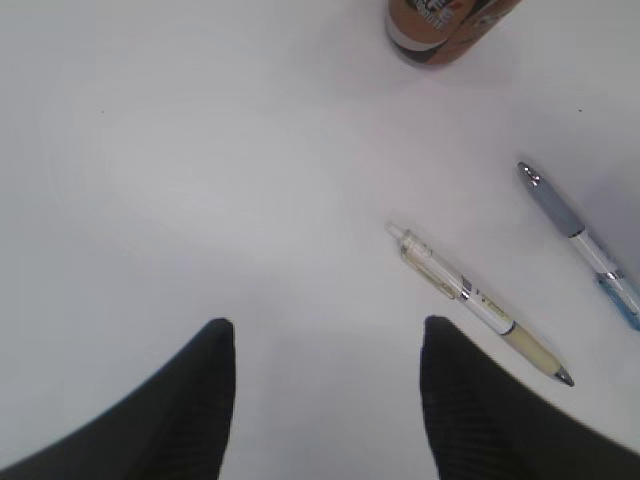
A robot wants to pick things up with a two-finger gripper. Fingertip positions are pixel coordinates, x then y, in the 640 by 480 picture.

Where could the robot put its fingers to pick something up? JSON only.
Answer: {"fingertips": [[469, 335], [502, 289]]}

